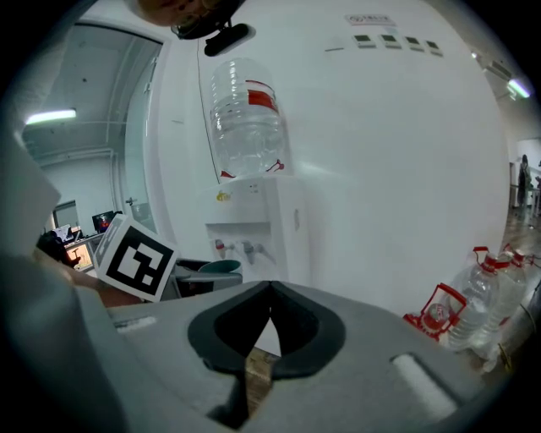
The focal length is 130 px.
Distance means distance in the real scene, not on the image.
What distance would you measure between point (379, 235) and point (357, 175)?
10.05 inches

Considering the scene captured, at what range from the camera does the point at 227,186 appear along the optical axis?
0.31 m

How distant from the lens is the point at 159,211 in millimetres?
625

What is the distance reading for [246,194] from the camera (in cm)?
29.1

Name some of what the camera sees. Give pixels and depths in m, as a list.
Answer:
- dispenser (253, 211): 0.293 m

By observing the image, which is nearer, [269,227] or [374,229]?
[269,227]

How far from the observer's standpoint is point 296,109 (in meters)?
0.43

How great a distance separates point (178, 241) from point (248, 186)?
2.429 ft

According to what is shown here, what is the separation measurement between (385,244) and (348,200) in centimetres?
24.7

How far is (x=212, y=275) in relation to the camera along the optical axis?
15.6cm

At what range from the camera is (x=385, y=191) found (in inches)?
14.73

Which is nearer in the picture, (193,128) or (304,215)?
(304,215)

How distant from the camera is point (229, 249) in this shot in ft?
1.37

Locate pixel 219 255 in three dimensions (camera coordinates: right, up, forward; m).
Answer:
(-0.168, -0.128, 0.390)

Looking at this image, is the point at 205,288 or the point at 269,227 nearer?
the point at 205,288

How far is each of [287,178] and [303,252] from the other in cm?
27.9

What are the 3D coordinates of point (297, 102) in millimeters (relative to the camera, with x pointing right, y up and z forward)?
(110, 478, 424)

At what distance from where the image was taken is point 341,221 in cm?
47.5
